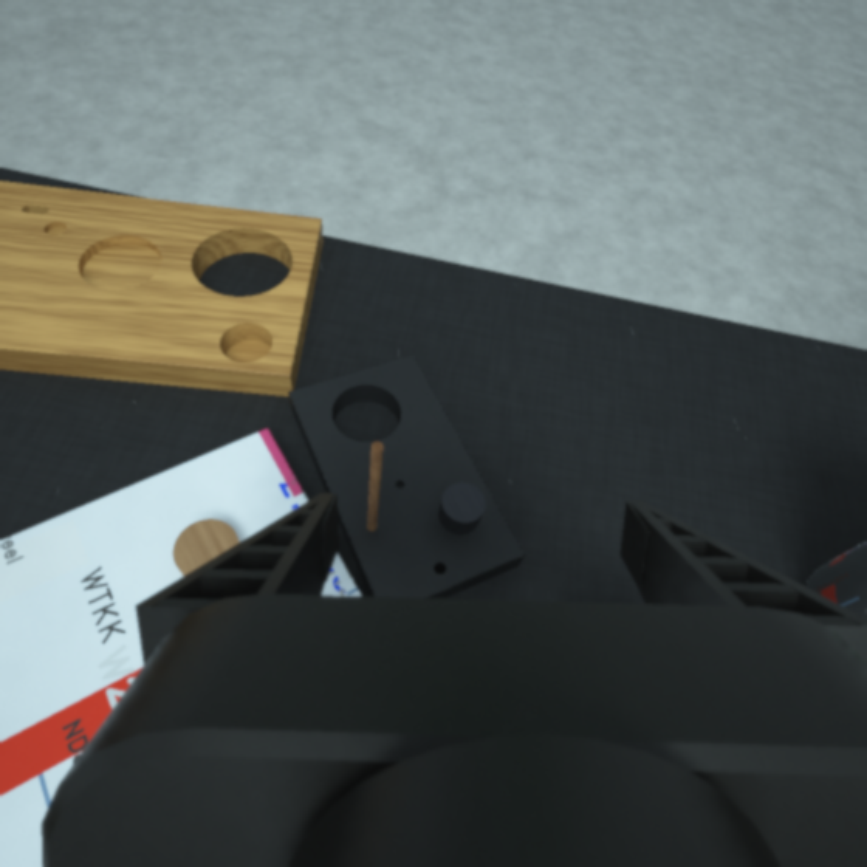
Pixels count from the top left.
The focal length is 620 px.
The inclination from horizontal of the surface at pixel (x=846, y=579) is 90°.
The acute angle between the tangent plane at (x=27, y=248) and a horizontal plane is 0°.
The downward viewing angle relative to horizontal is 57°.
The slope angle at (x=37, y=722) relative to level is 0°.
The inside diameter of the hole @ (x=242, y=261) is 5 cm.
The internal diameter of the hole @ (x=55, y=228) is 1 cm.
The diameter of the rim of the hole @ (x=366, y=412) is 3 cm.
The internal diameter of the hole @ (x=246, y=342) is 3 cm.
